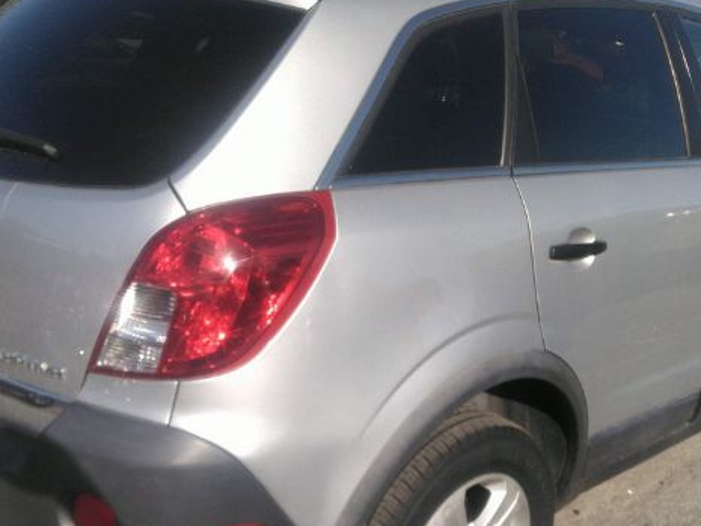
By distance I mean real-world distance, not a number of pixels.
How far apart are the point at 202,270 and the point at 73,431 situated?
16.7 inches

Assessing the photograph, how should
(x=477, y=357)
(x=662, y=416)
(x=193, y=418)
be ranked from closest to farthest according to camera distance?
(x=193, y=418) → (x=477, y=357) → (x=662, y=416)

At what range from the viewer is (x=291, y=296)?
6.86 ft

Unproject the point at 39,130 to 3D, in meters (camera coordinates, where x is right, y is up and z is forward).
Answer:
(-0.71, 0.30, 2.37)

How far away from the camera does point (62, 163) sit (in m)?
2.26

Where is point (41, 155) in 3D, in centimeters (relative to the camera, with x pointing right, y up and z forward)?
(-68, 24, 230)

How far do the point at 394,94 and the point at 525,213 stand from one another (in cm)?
46

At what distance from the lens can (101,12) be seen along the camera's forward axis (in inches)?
103

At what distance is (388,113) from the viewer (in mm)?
2402

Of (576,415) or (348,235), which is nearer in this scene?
(348,235)

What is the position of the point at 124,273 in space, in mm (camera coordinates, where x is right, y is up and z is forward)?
(-452, -22, 2073)

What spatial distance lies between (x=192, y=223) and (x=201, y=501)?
551mm

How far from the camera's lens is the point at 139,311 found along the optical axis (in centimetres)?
207

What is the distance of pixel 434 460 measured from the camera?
2352 mm

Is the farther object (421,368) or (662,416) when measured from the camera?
(662,416)

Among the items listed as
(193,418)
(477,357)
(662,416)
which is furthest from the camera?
(662,416)

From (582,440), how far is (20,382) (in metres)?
1.57

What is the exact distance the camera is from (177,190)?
208 centimetres

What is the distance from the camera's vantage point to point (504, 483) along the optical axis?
262cm

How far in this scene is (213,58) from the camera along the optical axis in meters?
2.32

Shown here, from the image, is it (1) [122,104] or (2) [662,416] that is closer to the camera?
(1) [122,104]

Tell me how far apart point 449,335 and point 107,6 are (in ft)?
3.95

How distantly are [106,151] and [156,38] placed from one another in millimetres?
367
